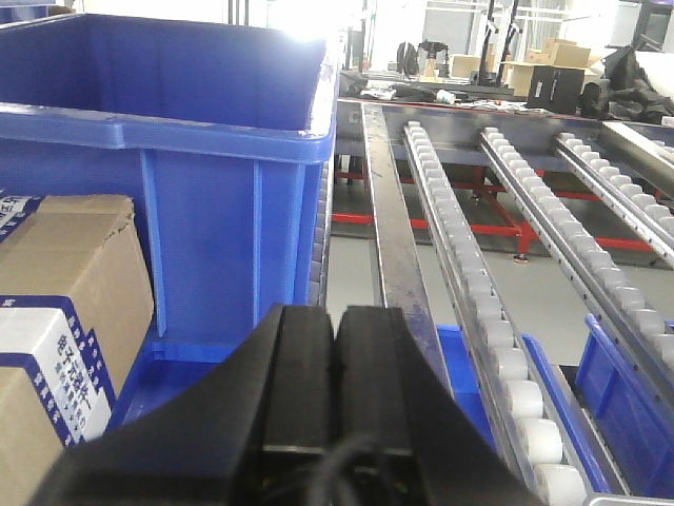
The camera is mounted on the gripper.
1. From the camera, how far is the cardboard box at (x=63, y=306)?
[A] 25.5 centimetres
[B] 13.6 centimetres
A
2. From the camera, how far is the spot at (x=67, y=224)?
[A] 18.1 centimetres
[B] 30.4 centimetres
B
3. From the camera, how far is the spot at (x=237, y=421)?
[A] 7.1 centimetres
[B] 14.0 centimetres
A
